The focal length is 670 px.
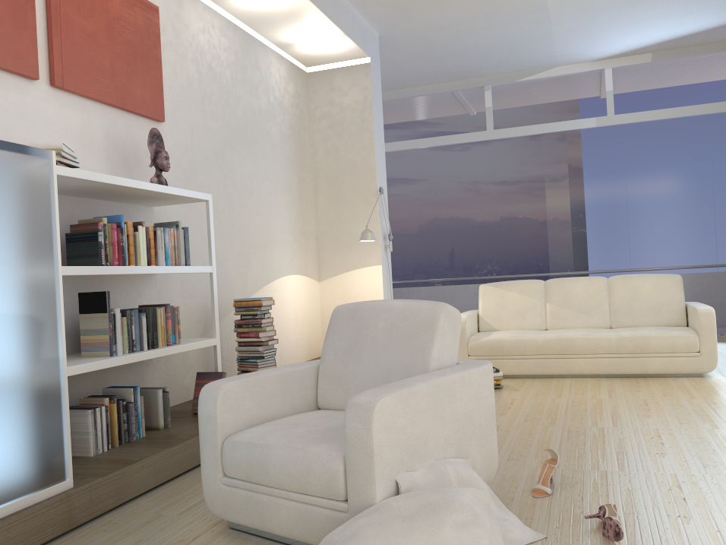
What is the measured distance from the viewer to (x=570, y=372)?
5803mm

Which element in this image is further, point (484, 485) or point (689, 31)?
point (689, 31)

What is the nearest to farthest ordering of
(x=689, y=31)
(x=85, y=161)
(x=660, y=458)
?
(x=660, y=458)
(x=85, y=161)
(x=689, y=31)

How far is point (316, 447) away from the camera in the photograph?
2375mm

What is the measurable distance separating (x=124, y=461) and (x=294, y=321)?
3.41 metres

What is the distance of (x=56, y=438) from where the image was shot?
272 cm

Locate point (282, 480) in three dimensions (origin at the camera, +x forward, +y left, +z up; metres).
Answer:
(2.42, 0.29, -0.75)

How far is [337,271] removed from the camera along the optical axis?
7.10 metres

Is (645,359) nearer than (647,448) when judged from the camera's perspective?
No

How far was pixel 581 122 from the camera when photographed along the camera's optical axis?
8741 mm

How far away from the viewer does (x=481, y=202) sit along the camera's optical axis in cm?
1474

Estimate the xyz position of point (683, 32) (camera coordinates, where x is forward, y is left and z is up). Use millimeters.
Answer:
(7759, -3685, 2762)

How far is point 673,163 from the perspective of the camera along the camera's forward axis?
332 inches

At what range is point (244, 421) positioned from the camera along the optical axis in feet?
9.06

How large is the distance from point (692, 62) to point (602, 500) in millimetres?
7689

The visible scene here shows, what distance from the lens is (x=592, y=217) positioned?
8736 mm

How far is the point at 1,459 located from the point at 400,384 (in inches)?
58.5

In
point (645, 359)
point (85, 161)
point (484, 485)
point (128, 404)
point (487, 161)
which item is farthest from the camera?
point (487, 161)

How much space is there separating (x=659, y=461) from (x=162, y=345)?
2.72 m

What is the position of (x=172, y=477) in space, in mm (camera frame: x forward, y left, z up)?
(3377, 959, -1029)

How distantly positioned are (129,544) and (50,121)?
233 centimetres

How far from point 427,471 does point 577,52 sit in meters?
7.21

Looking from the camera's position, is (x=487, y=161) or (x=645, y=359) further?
(x=487, y=161)
